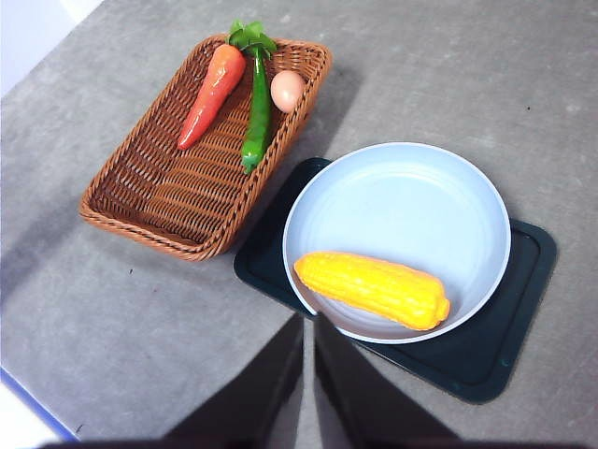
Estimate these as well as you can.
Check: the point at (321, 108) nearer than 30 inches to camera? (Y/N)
Y.
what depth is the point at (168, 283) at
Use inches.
17.6
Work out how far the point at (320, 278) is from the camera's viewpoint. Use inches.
14.2
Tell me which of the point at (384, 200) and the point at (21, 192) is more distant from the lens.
point at (21, 192)
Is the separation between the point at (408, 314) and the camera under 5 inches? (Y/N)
N.
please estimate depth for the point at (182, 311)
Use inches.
16.7
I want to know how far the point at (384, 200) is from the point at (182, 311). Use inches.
9.1
